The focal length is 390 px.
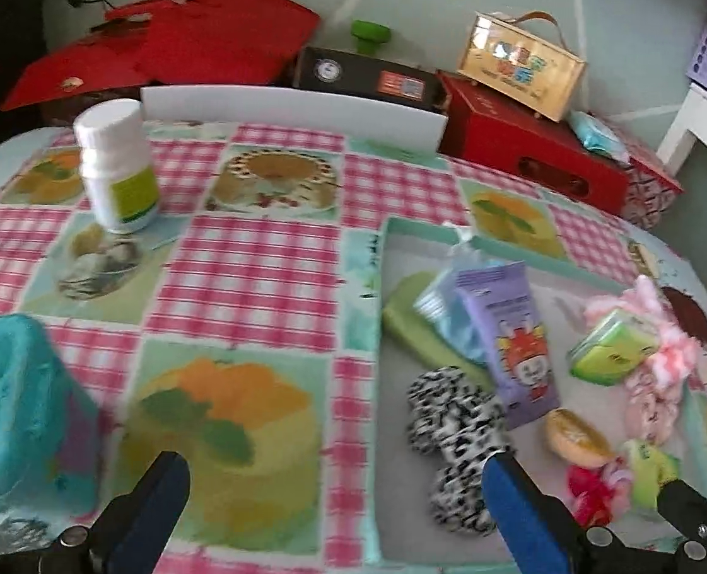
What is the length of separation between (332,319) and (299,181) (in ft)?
0.538

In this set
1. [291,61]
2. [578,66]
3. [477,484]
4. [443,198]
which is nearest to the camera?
[477,484]

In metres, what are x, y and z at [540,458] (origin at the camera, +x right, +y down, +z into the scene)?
(0.118, 0.101, 0.202)

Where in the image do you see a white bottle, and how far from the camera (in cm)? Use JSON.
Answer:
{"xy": [117, 169], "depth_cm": 23.0}

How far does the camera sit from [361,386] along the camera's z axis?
21.9 centimetres

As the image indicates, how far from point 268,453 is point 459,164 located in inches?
15.16

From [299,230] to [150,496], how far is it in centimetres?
24.9

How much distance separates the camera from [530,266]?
30.3 centimetres

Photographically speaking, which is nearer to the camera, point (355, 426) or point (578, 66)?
point (355, 426)

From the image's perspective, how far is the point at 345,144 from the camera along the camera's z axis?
409 millimetres

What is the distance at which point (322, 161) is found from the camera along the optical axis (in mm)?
379

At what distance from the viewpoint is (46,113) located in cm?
51.0

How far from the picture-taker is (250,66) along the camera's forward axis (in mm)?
420

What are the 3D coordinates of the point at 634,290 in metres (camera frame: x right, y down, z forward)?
(0.249, -0.008, 0.278)

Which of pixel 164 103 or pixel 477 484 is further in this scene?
pixel 164 103

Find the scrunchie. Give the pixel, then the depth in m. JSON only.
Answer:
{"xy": [451, 421], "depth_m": 0.173}

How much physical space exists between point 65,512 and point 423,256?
28.9 centimetres

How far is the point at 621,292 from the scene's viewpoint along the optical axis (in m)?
0.312

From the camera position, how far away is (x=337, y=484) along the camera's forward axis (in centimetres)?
17.8
